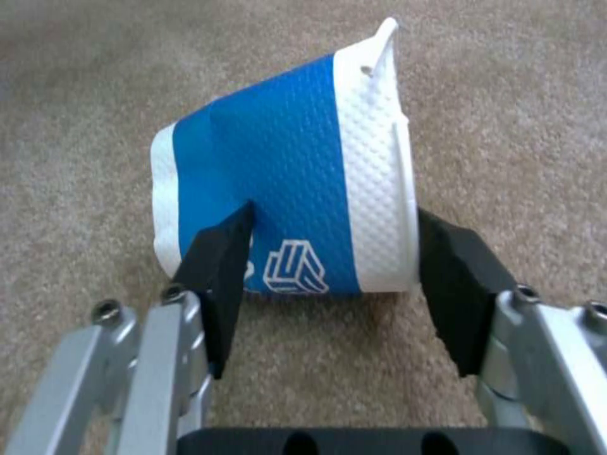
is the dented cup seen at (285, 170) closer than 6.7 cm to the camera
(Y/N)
N
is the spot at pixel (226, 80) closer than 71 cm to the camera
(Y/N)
Y
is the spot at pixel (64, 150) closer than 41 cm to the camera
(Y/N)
Y
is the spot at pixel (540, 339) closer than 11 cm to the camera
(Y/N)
Y
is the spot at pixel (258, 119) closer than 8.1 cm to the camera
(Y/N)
N
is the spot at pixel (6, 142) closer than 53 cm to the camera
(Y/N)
Y
